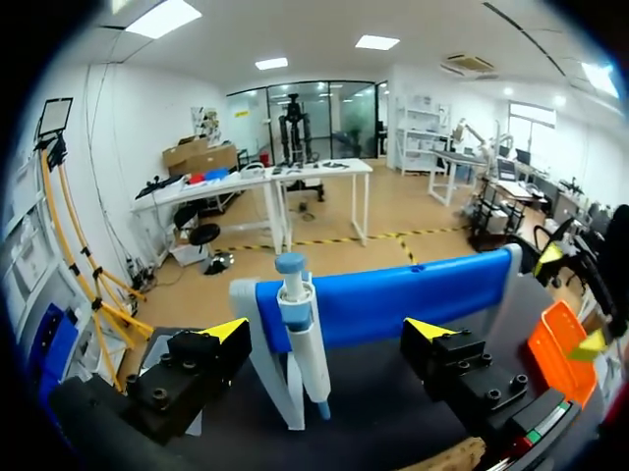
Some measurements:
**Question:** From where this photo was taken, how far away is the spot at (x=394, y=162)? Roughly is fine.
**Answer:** 4.3 m

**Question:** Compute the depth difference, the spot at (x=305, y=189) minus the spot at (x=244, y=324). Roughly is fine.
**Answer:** 3.0 m

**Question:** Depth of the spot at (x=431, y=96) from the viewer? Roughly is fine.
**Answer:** 3.2 m

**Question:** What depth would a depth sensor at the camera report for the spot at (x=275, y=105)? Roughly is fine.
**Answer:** 4.4 m

